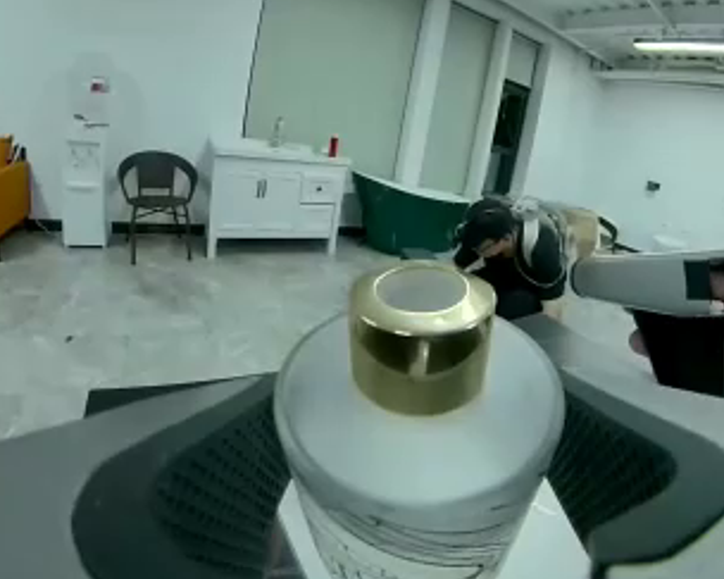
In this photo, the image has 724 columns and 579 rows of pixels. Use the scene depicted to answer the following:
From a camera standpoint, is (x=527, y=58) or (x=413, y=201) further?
(x=527, y=58)

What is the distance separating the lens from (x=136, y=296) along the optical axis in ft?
6.417

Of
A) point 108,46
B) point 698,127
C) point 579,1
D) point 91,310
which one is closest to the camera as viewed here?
point 91,310

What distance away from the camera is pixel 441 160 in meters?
3.757

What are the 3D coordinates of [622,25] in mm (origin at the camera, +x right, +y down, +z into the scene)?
(2738, -2708, 2496)

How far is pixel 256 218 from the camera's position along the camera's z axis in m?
2.575

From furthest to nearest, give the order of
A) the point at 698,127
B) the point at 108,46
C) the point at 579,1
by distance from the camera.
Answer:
the point at 698,127 → the point at 579,1 → the point at 108,46

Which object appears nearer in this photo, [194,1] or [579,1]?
[194,1]

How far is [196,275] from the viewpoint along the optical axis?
2307mm

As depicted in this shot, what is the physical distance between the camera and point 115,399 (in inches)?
15.52

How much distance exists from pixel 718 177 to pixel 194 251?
581.6 cm

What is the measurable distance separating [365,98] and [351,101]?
0.502 ft

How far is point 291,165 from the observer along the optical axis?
98.18 inches

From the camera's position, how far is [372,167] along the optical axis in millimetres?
3443

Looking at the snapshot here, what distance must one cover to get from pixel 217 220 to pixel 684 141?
18.054 feet

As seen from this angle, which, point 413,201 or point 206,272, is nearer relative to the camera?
point 206,272

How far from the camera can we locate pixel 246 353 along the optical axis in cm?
173.8

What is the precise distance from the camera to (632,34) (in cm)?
284.1

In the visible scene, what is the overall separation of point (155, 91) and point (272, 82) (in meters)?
0.931

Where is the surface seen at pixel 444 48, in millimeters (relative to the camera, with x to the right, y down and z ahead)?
(810, -2494, 3119)

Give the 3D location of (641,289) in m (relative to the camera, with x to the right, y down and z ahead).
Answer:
(0.138, 0.006, 0.149)

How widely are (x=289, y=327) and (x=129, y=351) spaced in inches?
31.12

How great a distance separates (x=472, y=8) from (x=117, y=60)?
3402 mm
